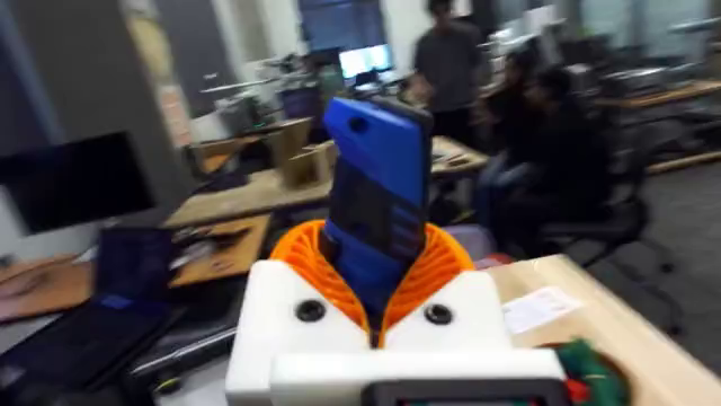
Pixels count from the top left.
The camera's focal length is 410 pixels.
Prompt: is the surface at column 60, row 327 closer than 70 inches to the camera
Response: yes

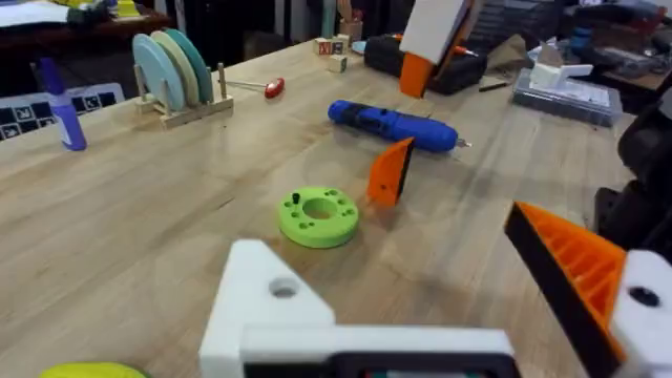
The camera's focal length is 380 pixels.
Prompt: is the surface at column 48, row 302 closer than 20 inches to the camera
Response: yes

